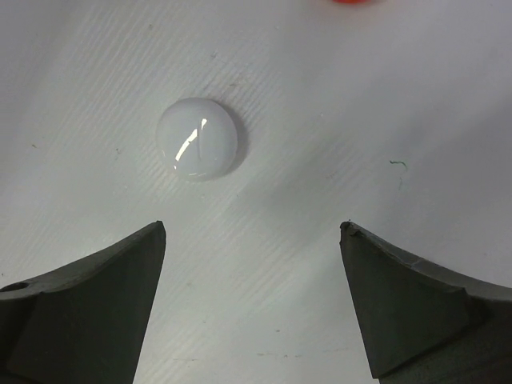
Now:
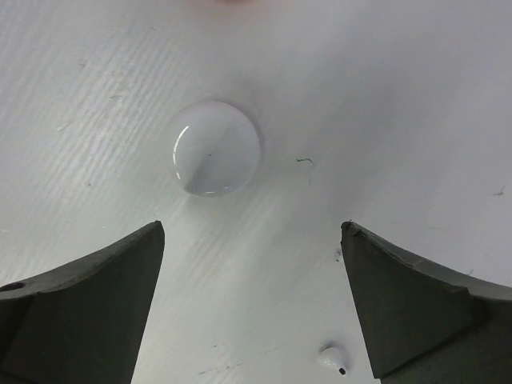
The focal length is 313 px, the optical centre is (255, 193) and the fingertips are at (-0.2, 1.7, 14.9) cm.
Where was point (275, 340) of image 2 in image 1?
[337, 340]
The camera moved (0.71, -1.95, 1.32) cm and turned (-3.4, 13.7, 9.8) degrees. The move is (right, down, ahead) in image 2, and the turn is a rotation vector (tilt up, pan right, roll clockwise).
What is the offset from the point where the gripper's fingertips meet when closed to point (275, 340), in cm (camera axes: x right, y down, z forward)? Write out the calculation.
In image 1: (337, 340)
Lens distortion: small
Corrected for the turn = (337, 340) rotated by (3.4, -13.7, -9.8) degrees = (280, 304)
Shift in y = 304 − 340 = -36 px
Pixels from centre = 304 − 193 = 111 px
Depth = (focal length × move down − pixels from centre × move ahead) / shift = (313 × (-1.95) − 111 × 1.32) / (-36) = (-610.35 − 146.52) / (-36) = -756.87 / (-36) = 21.0 cm
Right of the camera = (x − centre x) × depth / focal length = (275 − 255) × 21.0 / 313 = 1.3 cm
Down from the camera = (y − centre y) × depth / focal length = (340 − 193) × 21.0 / 313 = 9.9 cm
From the fingertips = (right, down, depth) − fingertips = (1.3, 9.9, 21.0) − (-0.2, 1.7, 14.9) = (1.5, 8.2, 6.1) cm
Between the fingers? no
